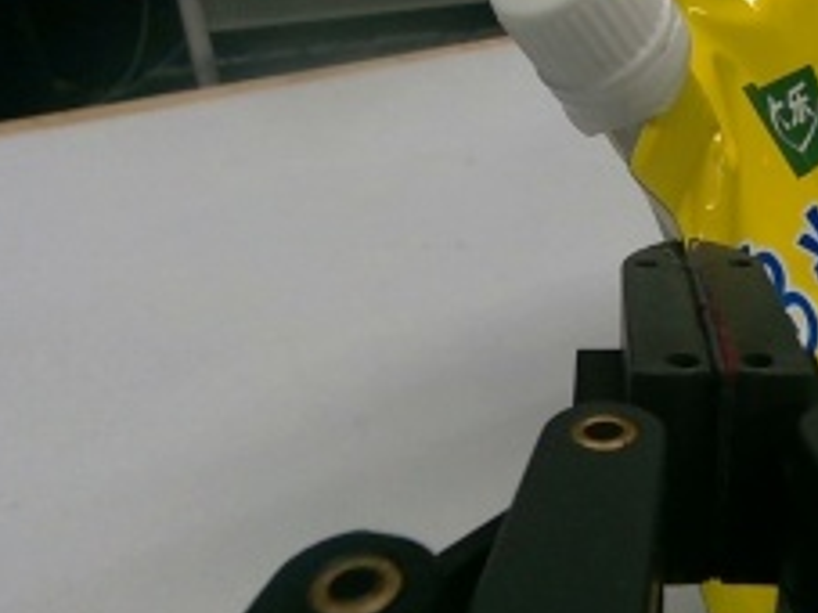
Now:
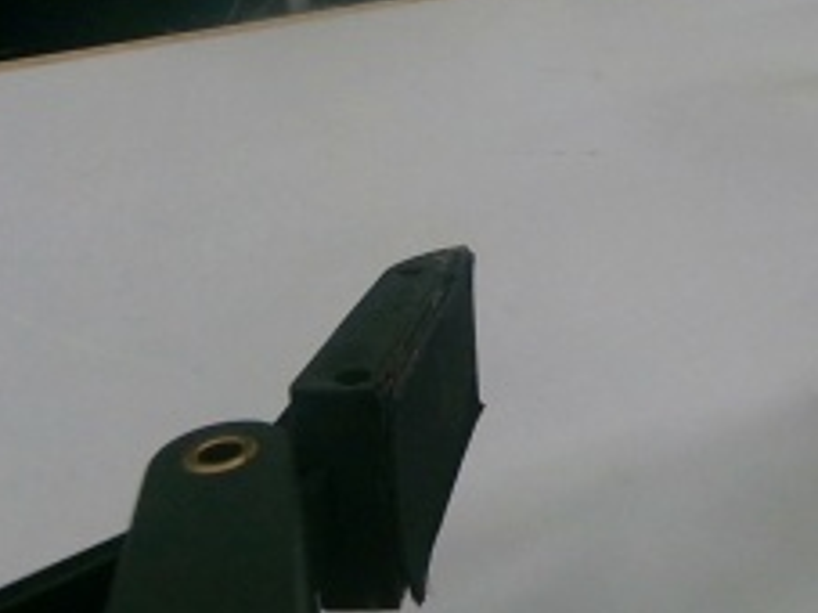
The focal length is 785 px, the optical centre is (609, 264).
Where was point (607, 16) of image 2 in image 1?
[487, 98]
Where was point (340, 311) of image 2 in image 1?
[179, 434]
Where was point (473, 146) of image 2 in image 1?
[338, 242]
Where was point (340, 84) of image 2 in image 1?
[204, 177]
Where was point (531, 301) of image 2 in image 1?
[383, 413]
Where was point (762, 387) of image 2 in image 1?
hidden
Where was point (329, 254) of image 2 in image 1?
[174, 369]
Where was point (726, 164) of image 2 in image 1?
[593, 255]
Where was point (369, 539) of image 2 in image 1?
on the gripper
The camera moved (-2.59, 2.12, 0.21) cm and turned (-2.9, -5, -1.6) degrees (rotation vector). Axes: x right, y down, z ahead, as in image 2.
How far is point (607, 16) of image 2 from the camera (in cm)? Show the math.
Match in image 1: (487, 98)
Lens distortion: small
With the camera's turn undone = (487, 98) rotated by (2.9, 5, 1.6) degrees = (561, 55)
Parallax in x = 561 − 607 = -46 px
Pixels from centre = 561 − 609 = -48 px
Depth = (focal length × move right − pixels from centre × move ahead) / parallax = (785 × (-2.59) − (-48) × 0.21) / (-46) = (-2033.15 − (-10.08)) / (-46) = -2023.07 / (-46) = 44.0 cm
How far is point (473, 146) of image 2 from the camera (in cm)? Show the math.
Match in image 1: (338, 242)
Lens distortion: small
With the camera's turn undone = (338, 242) rotated by (2.9, 5, 1.6) degrees = (413, 197)
Parallax in x = 413 − 473 = -60 px
Pixels from centre = 413 − 609 = -196 px
Depth = (focal length × move right − pixels from centre × move ahead) / parallax = (785 × (-2.59) − (-196) × 0.21) / (-60) = (-2033.15 − (-41.16)) / (-60) = -1991.99 / (-60) = 33.2 cm
